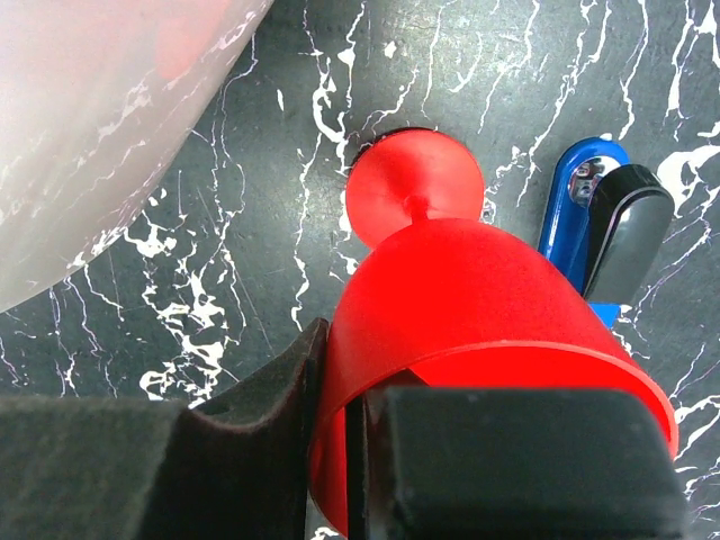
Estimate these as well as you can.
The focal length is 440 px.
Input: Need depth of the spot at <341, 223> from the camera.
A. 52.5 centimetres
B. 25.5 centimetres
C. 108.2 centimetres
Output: B
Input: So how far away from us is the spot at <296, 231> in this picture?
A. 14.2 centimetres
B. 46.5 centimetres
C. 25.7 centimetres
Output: C
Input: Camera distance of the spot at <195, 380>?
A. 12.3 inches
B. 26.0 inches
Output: A
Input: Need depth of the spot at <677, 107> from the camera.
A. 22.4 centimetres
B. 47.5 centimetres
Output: A
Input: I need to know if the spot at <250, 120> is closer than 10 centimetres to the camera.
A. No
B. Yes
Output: A
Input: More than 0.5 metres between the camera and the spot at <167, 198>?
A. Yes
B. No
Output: B
